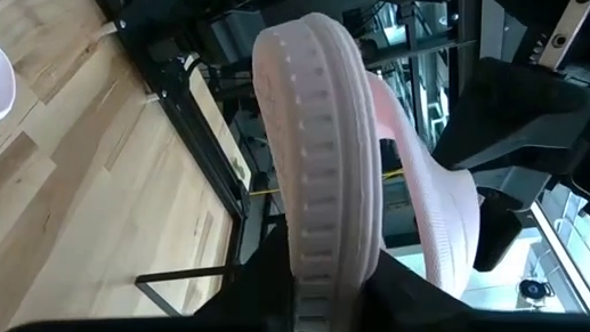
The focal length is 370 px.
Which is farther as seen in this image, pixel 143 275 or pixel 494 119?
pixel 143 275

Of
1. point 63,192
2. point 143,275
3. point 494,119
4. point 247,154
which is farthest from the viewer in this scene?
point 247,154

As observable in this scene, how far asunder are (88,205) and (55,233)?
5.1cm

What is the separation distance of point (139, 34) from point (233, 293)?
515 mm

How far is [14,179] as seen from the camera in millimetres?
308

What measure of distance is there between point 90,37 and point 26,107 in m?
0.148

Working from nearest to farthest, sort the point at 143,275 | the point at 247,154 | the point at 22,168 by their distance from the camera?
the point at 22,168 < the point at 143,275 < the point at 247,154

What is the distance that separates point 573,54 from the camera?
0.199 meters

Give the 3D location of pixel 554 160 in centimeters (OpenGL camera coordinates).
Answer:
(14.1, 0.3, -20.5)

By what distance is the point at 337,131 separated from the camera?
0.071 m

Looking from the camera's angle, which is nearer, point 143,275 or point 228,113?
point 143,275

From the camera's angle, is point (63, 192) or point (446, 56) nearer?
point (63, 192)

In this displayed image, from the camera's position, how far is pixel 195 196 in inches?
24.34

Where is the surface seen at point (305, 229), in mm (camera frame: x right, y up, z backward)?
(2, -13, -73)

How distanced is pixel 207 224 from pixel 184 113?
0.192 metres

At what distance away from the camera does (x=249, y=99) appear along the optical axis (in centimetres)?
329.9

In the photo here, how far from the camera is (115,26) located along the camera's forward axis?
1.536 feet

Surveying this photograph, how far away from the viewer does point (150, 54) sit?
514mm

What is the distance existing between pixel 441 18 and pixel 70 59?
4078mm

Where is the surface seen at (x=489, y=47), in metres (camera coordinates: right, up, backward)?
(1.830, 1.120, -3.568)

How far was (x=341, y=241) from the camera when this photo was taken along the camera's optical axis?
73 millimetres

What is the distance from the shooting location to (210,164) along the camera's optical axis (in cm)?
66.6

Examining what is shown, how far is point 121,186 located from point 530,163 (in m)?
0.414
